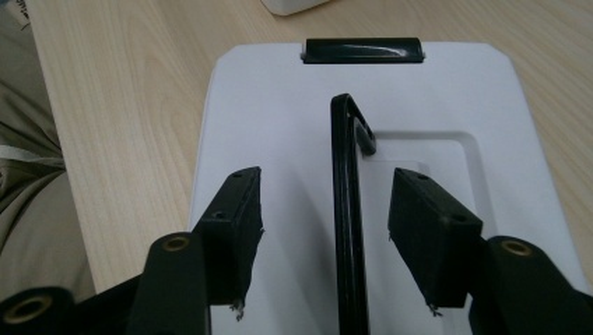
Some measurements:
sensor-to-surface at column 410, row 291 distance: 12.4 centimetres
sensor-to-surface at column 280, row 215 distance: 14.6 centimetres
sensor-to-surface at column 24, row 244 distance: 25.0 centimetres
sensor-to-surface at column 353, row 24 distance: 22.1 centimetres
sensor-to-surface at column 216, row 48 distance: 21.5 centimetres
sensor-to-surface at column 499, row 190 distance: 14.7 centimetres
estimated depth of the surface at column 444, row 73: 17.0 centimetres
